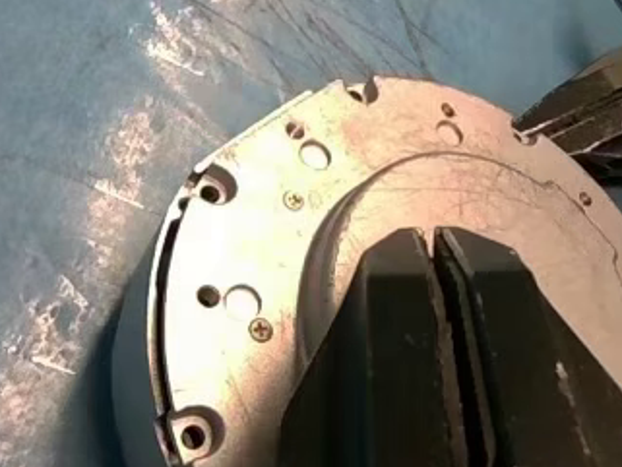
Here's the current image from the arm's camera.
[request] How far does the spot at pixel [107, 342] lie from the point of view of this shot in cm?
[reply] 13.2 cm
[request] Report the depth value at the spot at pixel [404, 415]. (Unit: cm)
[reply] 6.4 cm
[request] which one closer to camera, the spot at pixel [279, 359] or the spot at pixel [409, 39]?
[reply] the spot at pixel [279, 359]
[request] Work out how far the spot at pixel [469, 223] is from the camera's viewpoint. (Unit: cm)
[reply] 11.5 cm
